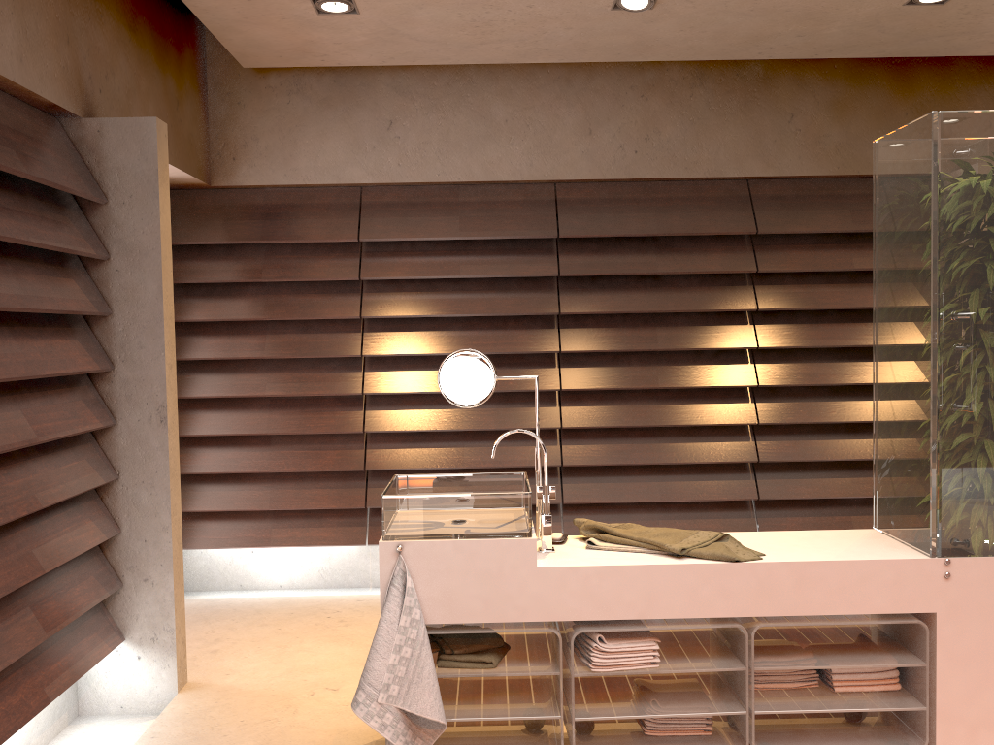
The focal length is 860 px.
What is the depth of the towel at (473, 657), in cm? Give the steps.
Edge pixels: (436, 662), (505, 654)
Real size ≈ 20.0 cm
Size in the image = √((505 - 436)² + (662 - 654)²) = 69 px
Depth = focal length · real size / size in the image = 860 · 20.0 / 69 = 249.3 cm
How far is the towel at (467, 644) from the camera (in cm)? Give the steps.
Edge pixels: (431, 644), (504, 641)
Real size ≈ 21.4 cm
Size in the image = √((504 - 431)² + (644 - 641)²) = 73 px
Depth = focal length · real size / size in the image = 860 · 21.4 / 73 = 252.1 cm
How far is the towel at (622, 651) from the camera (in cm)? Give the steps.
Edge pixels: (576, 652), (659, 650)
Real size ≈ 23.8 cm
Size in the image = √((659 - 576)² + (652 - 650)²) = 83 px
Depth = focal length · real size / size in the image = 860 · 23.8 / 83 = 246.6 cm
